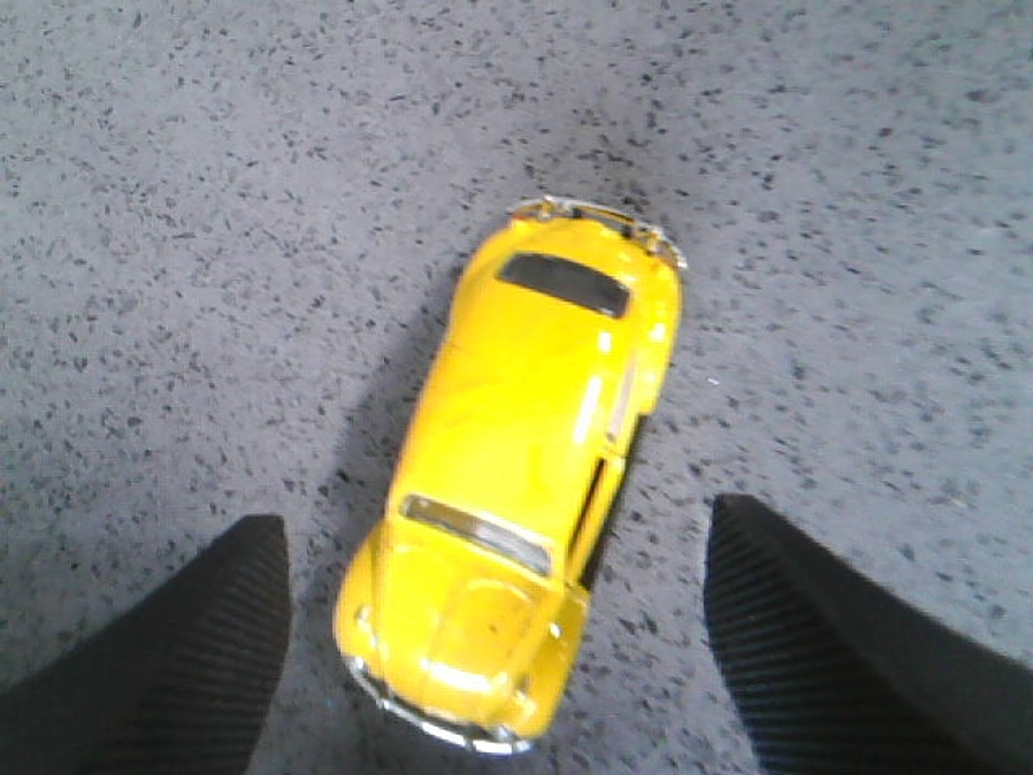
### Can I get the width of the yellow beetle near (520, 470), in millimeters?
It measures about 43 mm.

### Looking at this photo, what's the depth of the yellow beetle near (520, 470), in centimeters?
Somewhere near 15 cm.

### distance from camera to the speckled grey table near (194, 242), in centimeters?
The speckled grey table near (194, 242) sits about 21 cm away.

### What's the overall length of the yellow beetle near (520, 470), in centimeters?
Roughly 12 cm.

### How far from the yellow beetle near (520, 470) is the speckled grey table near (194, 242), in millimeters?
I get 116 mm.

